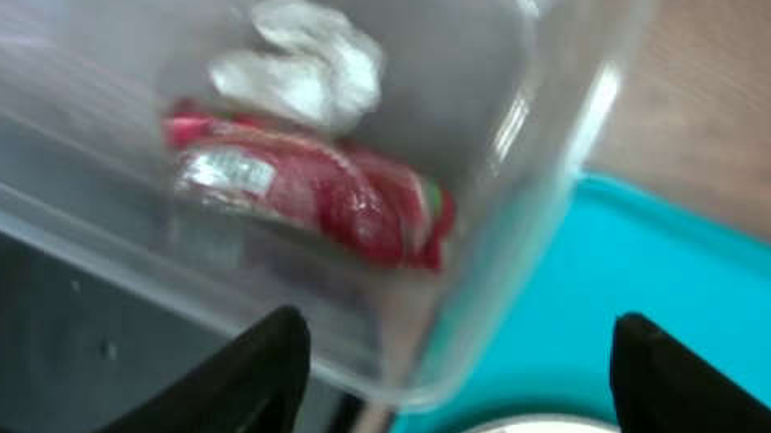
The red snack wrapper would fall on which page of a book spread, right or left, if the image is printed as-is?
Answer: left
To centre the red snack wrapper in a zoomed-in view, which direction should the view window pan, right or left?
Answer: left
